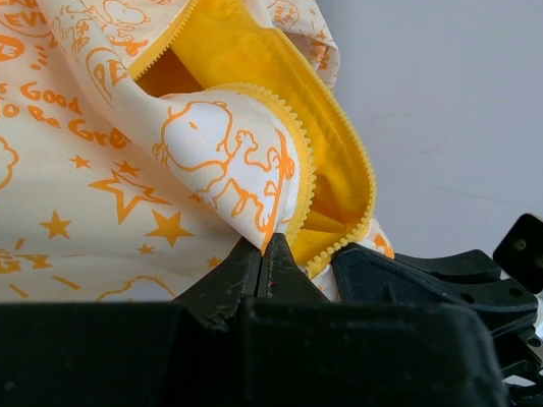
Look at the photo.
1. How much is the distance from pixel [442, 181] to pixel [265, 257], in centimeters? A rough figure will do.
Estimated: 59cm.
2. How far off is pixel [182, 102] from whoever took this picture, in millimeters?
I'd say 132mm.
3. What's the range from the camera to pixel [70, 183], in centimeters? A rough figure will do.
Its depth is about 14cm.
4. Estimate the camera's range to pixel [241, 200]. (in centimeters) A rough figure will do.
Roughly 13cm.
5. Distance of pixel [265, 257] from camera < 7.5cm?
no
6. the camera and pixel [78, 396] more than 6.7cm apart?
no
